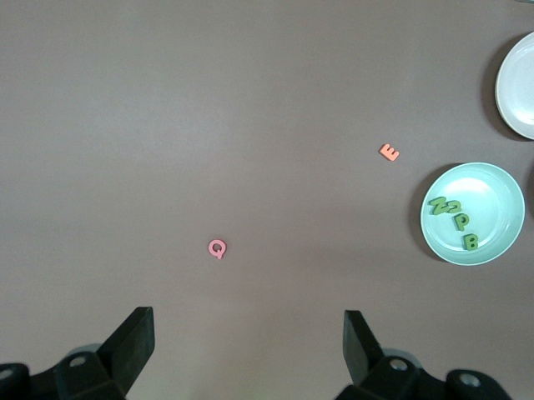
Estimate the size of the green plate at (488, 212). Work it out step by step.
Real size ≈ 19.6 cm
Edges: (434, 251), (511, 175)
Size in the image = √((511 - 434)² + (251 - 175)²) = 108 px
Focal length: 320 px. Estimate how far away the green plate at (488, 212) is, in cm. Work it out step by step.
Depth = focal length · real size / size in the image = 320 · 19.6 / 108 = 58.1 cm
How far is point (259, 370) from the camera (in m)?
0.672
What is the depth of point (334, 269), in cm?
64.4
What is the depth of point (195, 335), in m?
0.661
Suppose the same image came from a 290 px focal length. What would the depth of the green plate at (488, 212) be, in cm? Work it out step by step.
Depth = focal length · real size / size in the image = 290 · 19.6 / 108 = 52.6 cm
